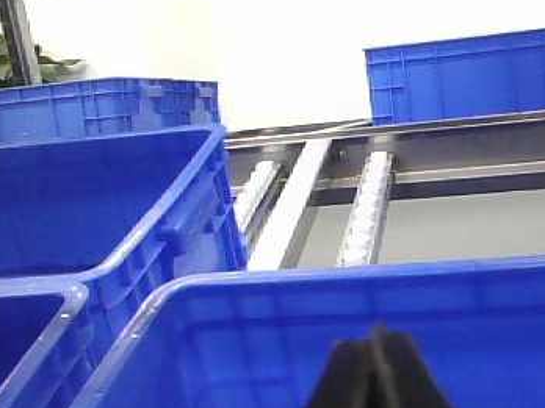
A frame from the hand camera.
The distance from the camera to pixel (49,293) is 555 mm.
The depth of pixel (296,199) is 1008 mm.
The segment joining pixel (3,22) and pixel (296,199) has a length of 1607 mm.
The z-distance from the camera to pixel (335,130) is 1216 mm.
